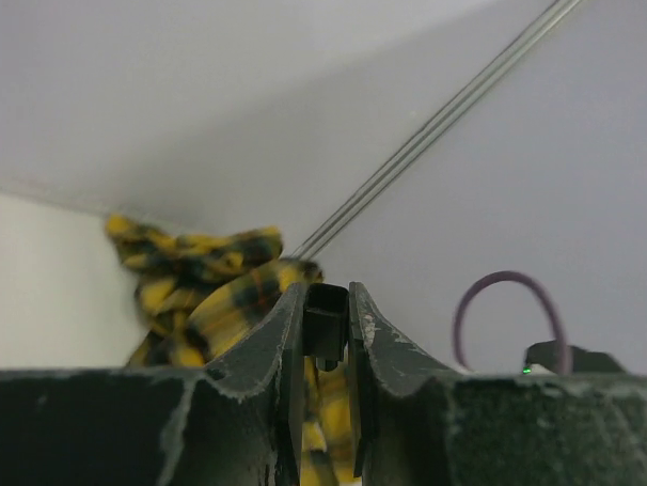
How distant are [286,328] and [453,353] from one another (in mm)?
771

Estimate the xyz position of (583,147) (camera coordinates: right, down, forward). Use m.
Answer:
(0.469, -0.172, 0.732)

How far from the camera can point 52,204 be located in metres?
0.570

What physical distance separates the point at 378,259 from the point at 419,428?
88.0 cm

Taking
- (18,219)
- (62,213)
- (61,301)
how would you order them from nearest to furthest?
(61,301), (18,219), (62,213)

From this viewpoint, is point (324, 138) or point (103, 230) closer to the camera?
point (103, 230)

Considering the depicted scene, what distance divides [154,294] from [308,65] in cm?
38.7

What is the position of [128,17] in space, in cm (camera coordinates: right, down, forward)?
(-20.9, -24.2, 44.5)

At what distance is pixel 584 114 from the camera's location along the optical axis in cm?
73.9

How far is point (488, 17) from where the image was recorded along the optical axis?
722mm

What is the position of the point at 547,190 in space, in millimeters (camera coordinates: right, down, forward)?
(413, -97, 754)

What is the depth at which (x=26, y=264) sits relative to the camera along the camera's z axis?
1.561 ft

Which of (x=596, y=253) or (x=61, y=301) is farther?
(x=596, y=253)

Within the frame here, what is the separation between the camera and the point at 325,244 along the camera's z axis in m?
0.986

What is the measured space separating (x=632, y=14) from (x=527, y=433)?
0.976 meters

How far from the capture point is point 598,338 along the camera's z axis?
67.9cm

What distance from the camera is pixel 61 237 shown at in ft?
1.773

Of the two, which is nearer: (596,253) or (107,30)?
(107,30)

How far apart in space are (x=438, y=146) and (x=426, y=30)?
0.863 feet

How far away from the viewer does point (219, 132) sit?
0.628 metres

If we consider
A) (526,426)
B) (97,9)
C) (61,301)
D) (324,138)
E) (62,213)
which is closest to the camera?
(526,426)

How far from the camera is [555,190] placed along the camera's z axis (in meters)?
0.746

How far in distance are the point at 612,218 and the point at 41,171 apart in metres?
0.870
